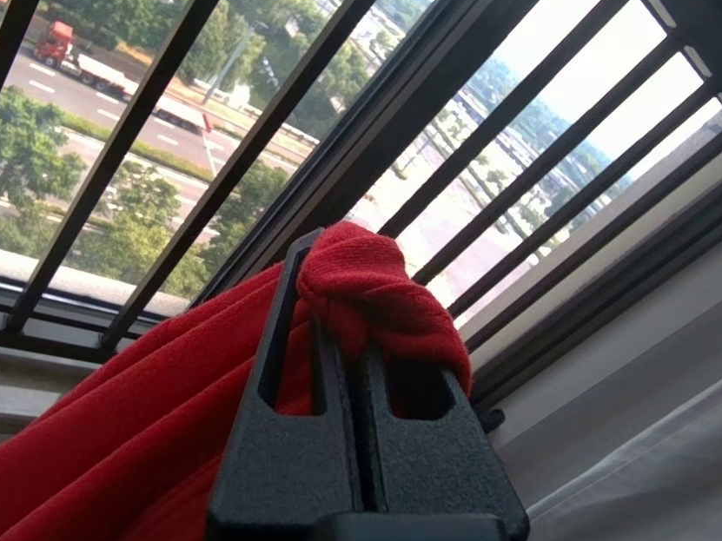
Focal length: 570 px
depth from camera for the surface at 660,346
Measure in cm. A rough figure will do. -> That's 119 cm.
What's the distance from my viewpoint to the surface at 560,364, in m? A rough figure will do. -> Its depth is about 1.31 m.
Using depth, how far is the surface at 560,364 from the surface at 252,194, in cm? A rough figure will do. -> I get 85 cm.
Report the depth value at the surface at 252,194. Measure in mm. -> Depth: 786 mm.
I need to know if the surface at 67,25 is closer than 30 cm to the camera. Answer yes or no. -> No.
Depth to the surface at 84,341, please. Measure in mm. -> I'd estimate 735 mm.
